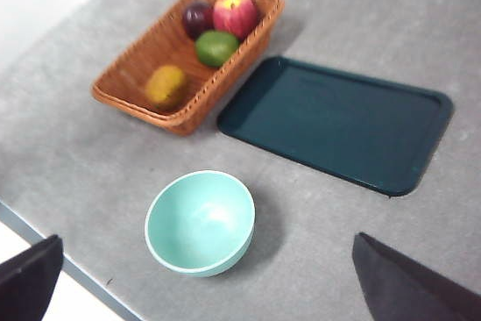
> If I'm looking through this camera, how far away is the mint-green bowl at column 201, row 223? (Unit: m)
Roughly 0.460 m.
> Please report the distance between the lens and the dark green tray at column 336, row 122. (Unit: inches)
Roughly 20.2 in.
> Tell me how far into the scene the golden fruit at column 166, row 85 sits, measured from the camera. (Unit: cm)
Roughly 57.0 cm.
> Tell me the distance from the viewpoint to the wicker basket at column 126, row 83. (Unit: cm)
Roughly 63.6 cm.
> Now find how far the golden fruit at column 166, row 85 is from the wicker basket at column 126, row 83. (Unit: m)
Roughly 0.099 m.
